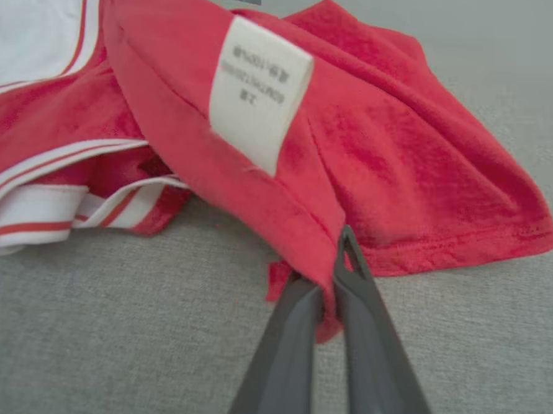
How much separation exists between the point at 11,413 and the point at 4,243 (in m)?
0.062

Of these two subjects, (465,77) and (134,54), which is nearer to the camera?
(134,54)

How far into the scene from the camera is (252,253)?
0.493 ft

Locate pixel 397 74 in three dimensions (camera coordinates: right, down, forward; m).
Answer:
(0.069, -0.077, 0.169)

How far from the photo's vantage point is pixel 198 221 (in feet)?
0.516

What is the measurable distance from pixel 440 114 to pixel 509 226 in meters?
0.068

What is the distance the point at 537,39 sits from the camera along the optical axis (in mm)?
510

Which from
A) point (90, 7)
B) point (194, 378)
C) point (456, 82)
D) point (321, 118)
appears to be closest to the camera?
point (194, 378)

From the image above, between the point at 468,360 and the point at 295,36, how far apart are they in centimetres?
18.6

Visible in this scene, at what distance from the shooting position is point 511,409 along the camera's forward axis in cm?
12.0

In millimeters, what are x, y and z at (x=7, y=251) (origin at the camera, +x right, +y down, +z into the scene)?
(-114, 19, 141)

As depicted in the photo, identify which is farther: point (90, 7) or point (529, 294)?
point (90, 7)

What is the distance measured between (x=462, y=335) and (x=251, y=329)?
0.326 feet

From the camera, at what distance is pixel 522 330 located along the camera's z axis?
13.8 cm

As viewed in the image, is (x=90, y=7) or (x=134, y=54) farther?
(x=90, y=7)

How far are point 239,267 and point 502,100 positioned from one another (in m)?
0.282

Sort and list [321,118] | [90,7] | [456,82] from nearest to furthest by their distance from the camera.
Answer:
1. [321,118]
2. [90,7]
3. [456,82]

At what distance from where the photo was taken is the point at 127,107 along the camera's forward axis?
146mm

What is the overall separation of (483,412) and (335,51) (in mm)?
188

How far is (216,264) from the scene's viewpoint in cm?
14.6

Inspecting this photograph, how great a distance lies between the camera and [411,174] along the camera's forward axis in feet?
0.481

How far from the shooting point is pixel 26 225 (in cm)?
12.3

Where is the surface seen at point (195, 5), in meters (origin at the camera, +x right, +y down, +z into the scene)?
(-0.040, -0.099, 0.156)
